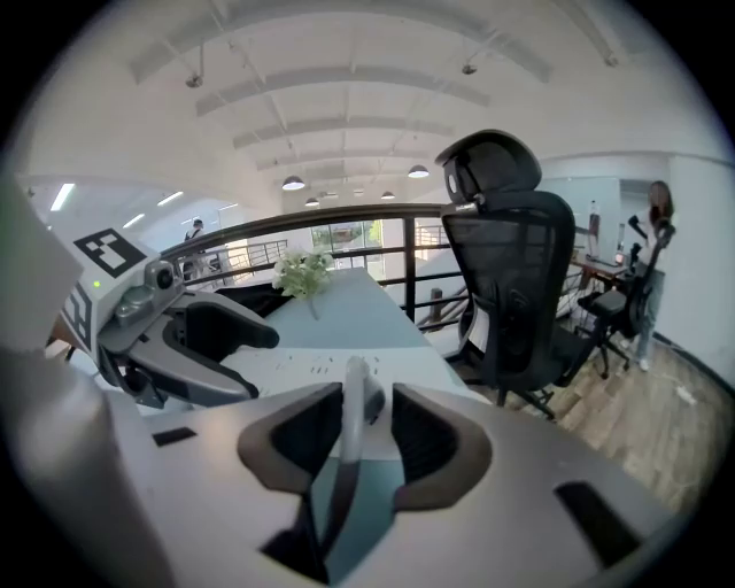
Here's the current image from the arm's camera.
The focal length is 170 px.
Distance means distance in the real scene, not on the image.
Measured point to point, pixel (455, 355) and pixel (391, 191) are 6.57m apart.
Measured point to point, pixel (487, 219) and pixel (504, 322) are 0.35m apart.
Measured point to point, pixel (440, 341) and pixel (337, 187) are 6.41m apart.
Pixel (455, 355) sits 1.09m from the camera.
